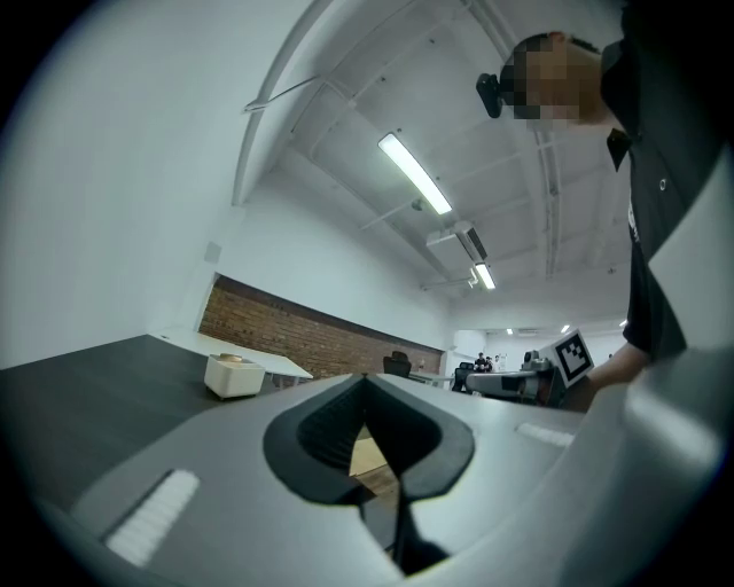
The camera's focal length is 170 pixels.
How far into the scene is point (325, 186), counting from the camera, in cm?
Estimated at 221.0 centimeters.
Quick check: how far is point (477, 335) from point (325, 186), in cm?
I get 691.4 centimeters.
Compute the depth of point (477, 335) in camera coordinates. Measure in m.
Its depth is about 5.839 meters.
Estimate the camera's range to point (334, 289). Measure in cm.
It's about 238.1 centimeters away.
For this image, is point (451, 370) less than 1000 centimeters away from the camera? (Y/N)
Y
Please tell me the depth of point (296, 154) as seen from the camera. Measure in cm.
Around 175.6 centimeters.
